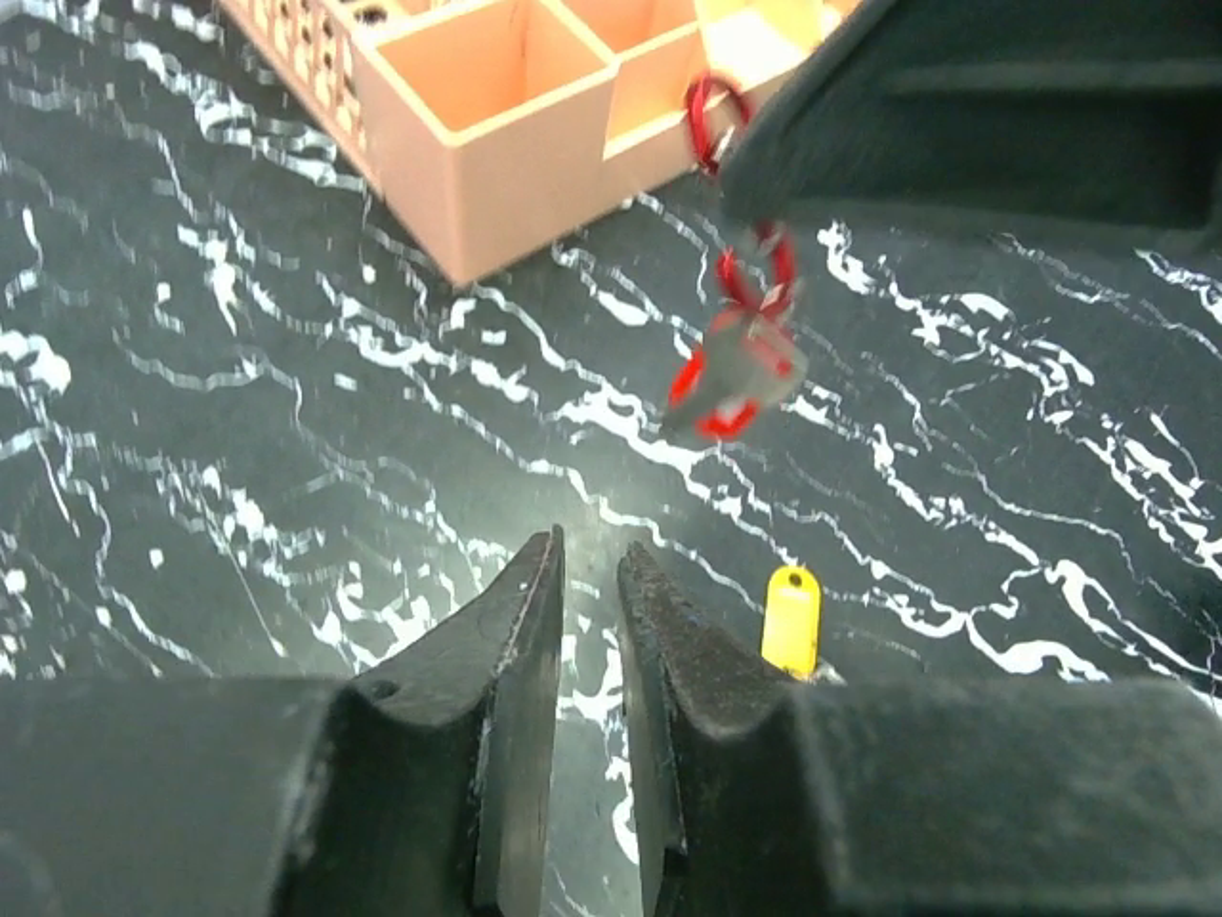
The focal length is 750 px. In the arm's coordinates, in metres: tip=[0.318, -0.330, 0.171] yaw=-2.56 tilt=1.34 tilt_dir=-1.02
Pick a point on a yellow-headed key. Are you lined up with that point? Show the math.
Yellow-headed key: pixel (791, 612)
Going straight down, the gripper lands at: (537, 693)
Error right in the image ≈ 0.101 m
Error up in the image ≈ 0.033 m
Image right, in the arm's axes = (cos(yaw), sin(yaw)) = (cos(-2.56), sin(-2.56)) = (-0.836, -0.549)
Image up, in the arm's axes = (-sin(yaw), cos(yaw)) = (0.549, -0.836)
Move = error right × image right + error up × image up = 0.101 × (-0.836, -0.549) + 0.033 × (0.549, -0.836) = (-0.066, -0.083) m
Goal = tip + move = (0.318, -0.330) + (-0.066, -0.083) = (0.252, -0.413) m
Distance to move = √((-0.066)² + (-0.083)²) = 0.106 m
Lined up (within 0.02 m)? 0.106 ≥ 0.02, so no
